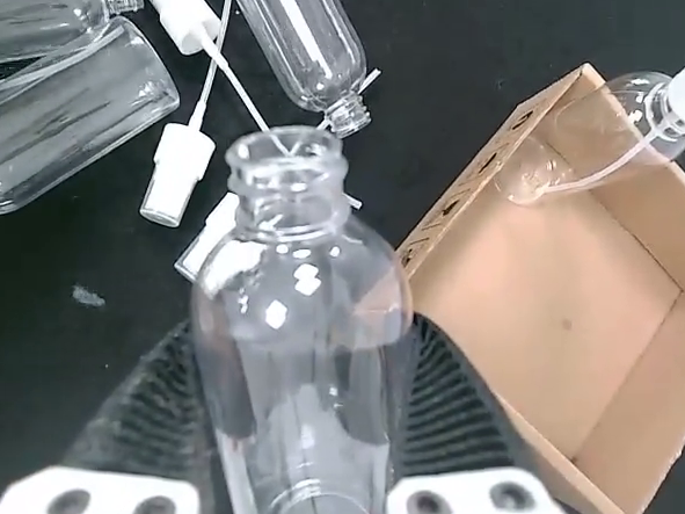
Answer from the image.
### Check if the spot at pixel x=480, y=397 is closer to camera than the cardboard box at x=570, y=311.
Yep

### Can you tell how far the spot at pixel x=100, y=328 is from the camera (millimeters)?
About 233mm

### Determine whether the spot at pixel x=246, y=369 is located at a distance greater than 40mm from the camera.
Yep

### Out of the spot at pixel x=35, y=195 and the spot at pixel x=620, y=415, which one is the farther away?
The spot at pixel x=620, y=415

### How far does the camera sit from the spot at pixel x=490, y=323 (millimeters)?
About 281mm

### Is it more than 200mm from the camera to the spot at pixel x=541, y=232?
Yep

